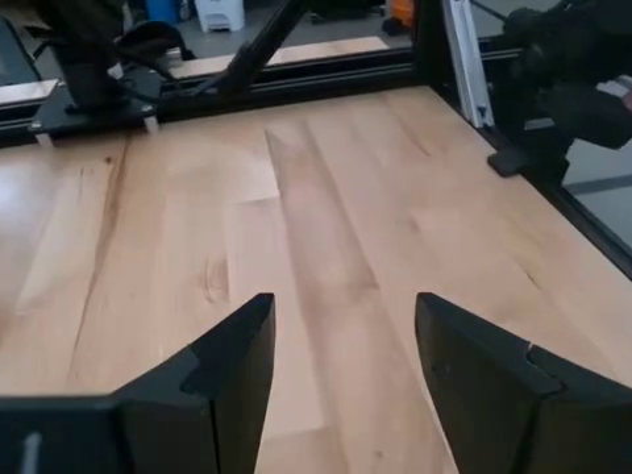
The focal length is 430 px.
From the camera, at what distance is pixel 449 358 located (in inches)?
3.39

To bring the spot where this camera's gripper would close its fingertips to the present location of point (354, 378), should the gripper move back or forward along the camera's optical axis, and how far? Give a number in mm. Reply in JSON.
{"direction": "forward", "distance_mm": 113}

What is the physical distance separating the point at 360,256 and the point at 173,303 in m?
0.125

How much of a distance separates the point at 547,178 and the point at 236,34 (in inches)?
136.31

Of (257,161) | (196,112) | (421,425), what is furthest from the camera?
(196,112)

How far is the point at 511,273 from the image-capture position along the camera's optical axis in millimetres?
272

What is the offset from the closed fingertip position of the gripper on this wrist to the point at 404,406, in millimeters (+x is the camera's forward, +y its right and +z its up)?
(101, 36, -64)

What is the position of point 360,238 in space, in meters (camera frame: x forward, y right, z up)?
(0.303, 0.031, -0.001)

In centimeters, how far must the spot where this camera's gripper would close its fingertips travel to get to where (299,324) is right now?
14.5

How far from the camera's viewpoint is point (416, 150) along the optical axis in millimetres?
385

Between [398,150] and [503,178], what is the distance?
0.092 meters

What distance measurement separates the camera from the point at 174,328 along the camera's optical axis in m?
0.252

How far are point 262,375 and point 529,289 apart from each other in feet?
0.736

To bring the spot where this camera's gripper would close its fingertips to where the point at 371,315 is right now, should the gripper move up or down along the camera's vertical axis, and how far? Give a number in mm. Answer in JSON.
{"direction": "down", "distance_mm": 26}

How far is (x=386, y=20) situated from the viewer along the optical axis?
3.200 meters

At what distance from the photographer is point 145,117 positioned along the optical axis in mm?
423

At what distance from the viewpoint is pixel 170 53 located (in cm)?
56.6

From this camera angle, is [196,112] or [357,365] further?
[196,112]

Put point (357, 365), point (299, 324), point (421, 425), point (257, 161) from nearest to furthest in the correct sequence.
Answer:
point (421, 425) < point (357, 365) < point (299, 324) < point (257, 161)

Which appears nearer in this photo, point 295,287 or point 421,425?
point 421,425

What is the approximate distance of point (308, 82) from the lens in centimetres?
46.2

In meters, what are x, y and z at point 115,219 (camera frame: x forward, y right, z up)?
(0.333, -0.159, 0.014)

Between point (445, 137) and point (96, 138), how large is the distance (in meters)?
0.347

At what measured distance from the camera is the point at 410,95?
0.470 meters

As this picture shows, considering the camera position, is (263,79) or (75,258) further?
(263,79)

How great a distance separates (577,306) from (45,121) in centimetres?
47.9

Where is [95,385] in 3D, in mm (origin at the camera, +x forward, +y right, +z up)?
(226, -119, -80)
